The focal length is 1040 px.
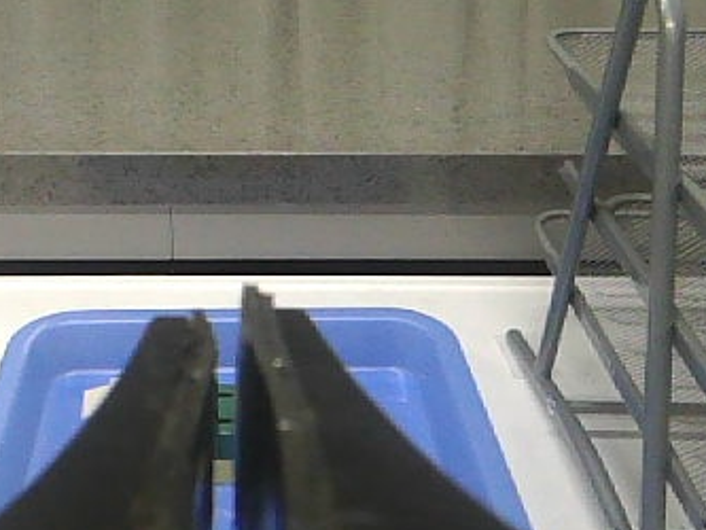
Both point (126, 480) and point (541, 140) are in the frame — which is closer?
point (126, 480)

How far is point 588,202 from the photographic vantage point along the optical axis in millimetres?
546

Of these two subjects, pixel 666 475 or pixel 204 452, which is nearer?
pixel 204 452

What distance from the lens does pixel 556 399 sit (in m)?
0.607

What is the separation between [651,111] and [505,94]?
1.056 feet

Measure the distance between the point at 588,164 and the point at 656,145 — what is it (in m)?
0.091

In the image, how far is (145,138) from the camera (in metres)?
0.719

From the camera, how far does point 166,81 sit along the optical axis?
2.732ft

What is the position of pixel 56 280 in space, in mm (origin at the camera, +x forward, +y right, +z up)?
(727, -210, -13)

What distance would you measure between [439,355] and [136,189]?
0.789ft

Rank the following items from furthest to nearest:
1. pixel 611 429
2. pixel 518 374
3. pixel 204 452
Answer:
pixel 518 374 > pixel 611 429 > pixel 204 452

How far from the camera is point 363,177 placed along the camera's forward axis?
0.719 m

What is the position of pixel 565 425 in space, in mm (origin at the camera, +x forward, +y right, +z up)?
(589, 111, -83)

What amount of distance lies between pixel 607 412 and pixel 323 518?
1.832ft

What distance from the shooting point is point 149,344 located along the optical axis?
107 mm

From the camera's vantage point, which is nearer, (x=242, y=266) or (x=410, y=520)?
(x=410, y=520)

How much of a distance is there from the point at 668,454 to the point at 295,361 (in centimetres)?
39.8

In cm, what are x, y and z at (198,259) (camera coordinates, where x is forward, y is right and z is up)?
(74.9, -11.1, 0.3)

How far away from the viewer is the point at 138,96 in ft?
2.605

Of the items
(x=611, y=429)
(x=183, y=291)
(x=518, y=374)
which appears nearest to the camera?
(x=611, y=429)

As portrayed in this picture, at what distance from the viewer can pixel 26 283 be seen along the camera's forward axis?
72.3cm

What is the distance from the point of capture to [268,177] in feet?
2.340

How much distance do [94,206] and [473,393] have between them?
0.970 feet
